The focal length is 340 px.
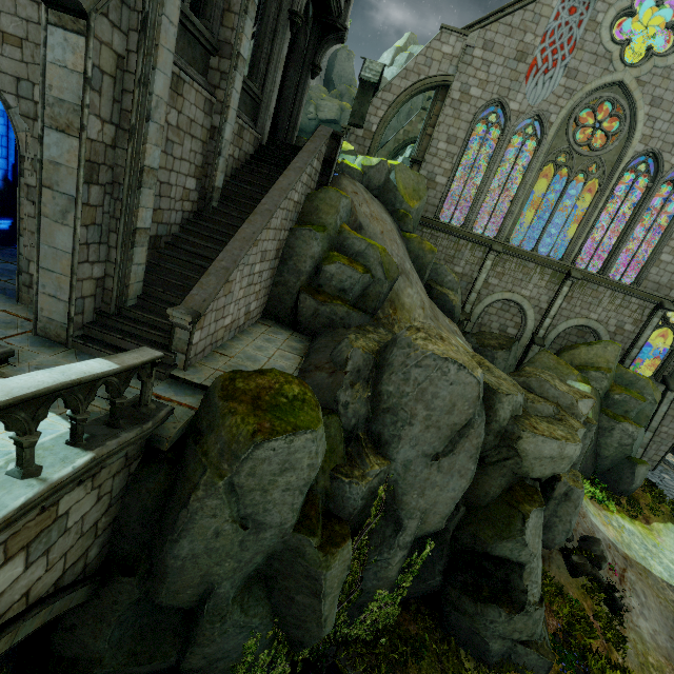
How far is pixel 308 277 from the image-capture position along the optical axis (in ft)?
40.3

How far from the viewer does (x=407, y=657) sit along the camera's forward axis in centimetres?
926

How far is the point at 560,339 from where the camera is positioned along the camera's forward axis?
2191 cm

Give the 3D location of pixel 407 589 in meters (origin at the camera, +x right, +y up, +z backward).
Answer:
(2.04, -7.36, -9.83)

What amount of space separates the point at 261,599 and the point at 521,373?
426 inches

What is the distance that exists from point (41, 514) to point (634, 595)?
63.9 feet

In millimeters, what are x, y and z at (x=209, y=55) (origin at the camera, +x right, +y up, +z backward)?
(-3379, 7439, -8898)

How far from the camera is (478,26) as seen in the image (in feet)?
58.2

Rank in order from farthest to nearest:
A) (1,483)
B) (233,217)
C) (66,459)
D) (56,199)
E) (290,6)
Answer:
(290,6) > (233,217) > (56,199) > (66,459) > (1,483)

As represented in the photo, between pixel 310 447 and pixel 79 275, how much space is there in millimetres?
5837

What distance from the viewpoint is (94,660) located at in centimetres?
583

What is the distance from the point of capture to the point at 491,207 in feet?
174

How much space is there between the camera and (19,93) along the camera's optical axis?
6.89m

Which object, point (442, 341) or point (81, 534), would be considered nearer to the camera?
point (81, 534)

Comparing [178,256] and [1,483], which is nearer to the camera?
[1,483]

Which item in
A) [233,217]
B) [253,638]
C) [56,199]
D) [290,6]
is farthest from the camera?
[290,6]

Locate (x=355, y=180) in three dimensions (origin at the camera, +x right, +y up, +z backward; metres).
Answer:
(0.86, 7.32, -15.77)

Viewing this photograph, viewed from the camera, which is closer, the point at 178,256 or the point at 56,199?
the point at 56,199

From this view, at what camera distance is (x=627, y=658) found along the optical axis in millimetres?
10992

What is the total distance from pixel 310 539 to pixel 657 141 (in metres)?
26.0

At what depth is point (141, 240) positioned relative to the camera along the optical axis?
300 inches

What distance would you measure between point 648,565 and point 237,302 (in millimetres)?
20989

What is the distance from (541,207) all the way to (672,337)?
957 inches
